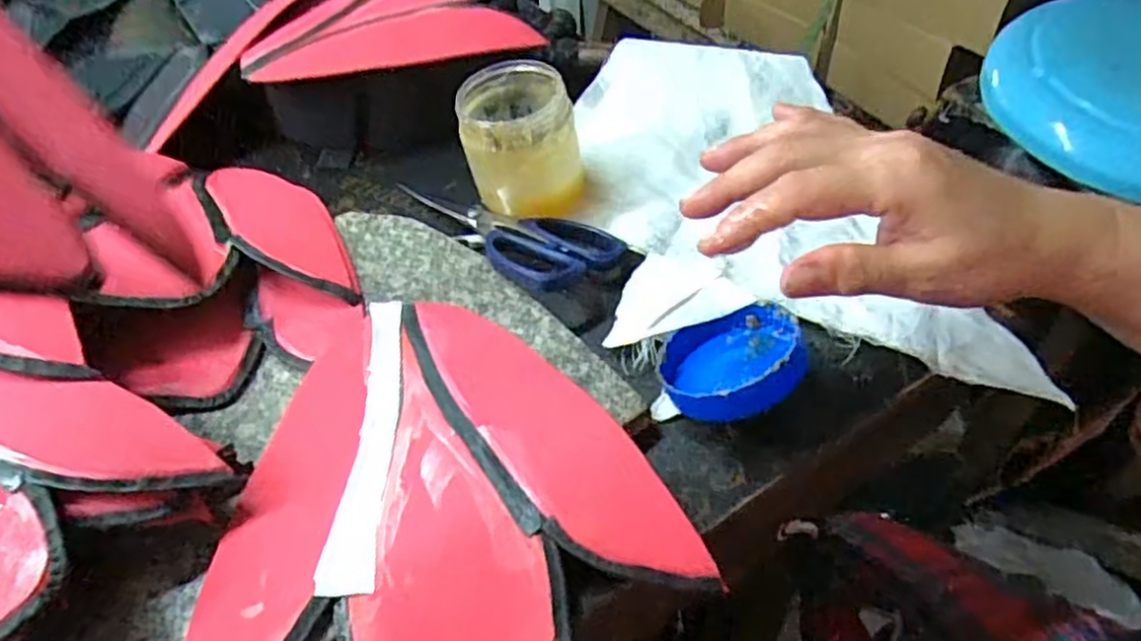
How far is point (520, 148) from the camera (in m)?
0.449
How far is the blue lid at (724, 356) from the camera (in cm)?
37.4
